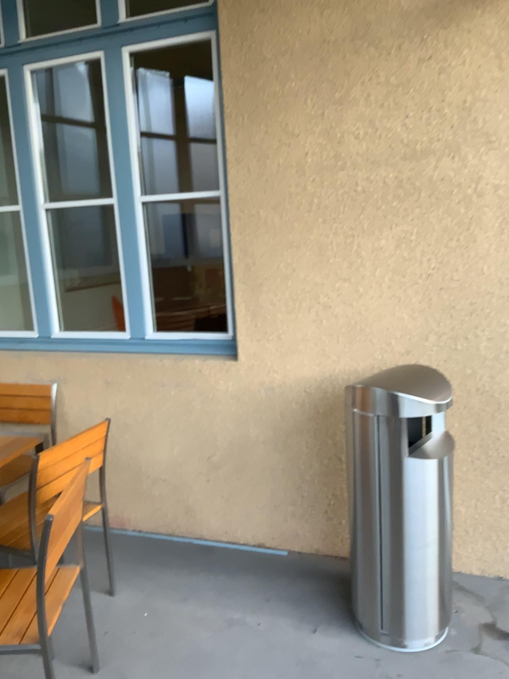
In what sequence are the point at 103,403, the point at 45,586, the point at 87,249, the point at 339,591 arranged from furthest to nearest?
the point at 87,249 → the point at 103,403 → the point at 339,591 → the point at 45,586

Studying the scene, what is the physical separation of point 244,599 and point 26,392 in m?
1.68

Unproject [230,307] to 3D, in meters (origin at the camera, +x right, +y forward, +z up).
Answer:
(-0.11, 2.82, 0.12)

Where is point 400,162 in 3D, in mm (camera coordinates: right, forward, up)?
(624, 2416, 723)

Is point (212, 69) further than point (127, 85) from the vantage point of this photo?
No

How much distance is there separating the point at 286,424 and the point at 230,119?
1478 millimetres

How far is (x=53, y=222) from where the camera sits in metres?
4.61

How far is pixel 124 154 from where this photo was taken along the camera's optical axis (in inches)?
118

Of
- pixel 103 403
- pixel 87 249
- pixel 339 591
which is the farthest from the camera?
pixel 87 249

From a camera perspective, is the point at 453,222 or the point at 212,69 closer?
the point at 453,222

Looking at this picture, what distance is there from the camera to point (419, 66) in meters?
2.33

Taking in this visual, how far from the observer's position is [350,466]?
7.59 feet

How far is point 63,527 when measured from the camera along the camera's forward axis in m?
1.81

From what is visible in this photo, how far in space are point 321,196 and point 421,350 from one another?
32.3 inches

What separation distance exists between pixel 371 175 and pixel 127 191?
1308mm

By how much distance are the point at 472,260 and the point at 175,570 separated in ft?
6.59

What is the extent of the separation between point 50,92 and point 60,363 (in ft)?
8.00

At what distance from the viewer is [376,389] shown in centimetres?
206

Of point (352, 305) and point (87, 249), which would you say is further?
point (87, 249)

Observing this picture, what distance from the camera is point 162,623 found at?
2.40 m

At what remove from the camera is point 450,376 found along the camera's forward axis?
2.50m

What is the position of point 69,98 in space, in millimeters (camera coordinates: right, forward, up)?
(-1457, 4492, 1846)

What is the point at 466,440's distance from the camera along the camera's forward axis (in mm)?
2533
